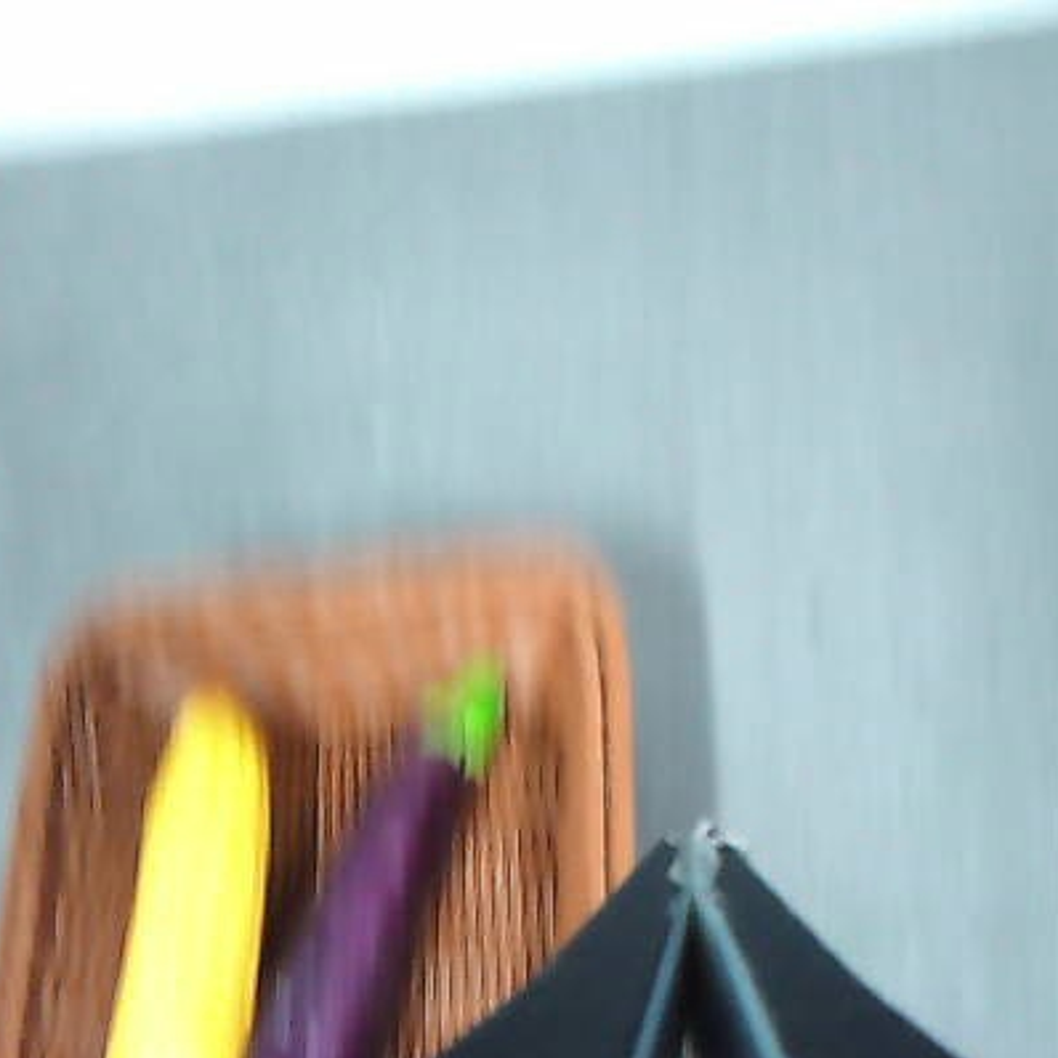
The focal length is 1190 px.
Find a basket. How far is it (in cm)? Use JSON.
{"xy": [333, 649], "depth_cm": 40.7}
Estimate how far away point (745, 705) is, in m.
0.434
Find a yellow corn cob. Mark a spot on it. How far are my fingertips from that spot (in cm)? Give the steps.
Where the fingertips would meet: at (705, 865), depth ≈ 13.4 cm
Yellow corn cob: at (192, 945), depth ≈ 36.4 cm
Forward = object depth − fingertip depth = 36.4 − 13.4 = 23.0 cm
Right of the fingertips ≈ -15.5 cm
Down from the fingertips ≈ 6.8 cm
Total distance = √(forward² + right² + down²) = √(23.0² + (-15.5)² + 6.8²) = 28.6 cm
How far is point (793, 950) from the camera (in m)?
0.101
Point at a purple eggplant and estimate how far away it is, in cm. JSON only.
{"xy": [328, 1016], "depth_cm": 35.2}
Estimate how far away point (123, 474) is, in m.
0.499
